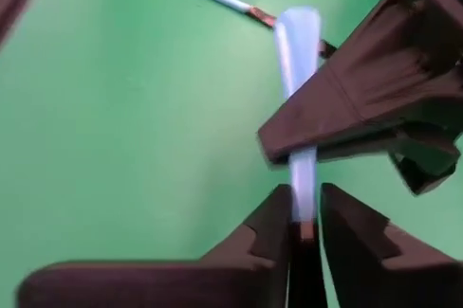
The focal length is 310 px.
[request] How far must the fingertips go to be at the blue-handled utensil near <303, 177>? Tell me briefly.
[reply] From the end effector fingertips to the blue-handled utensil near <303, 177> it is 0.9 cm.
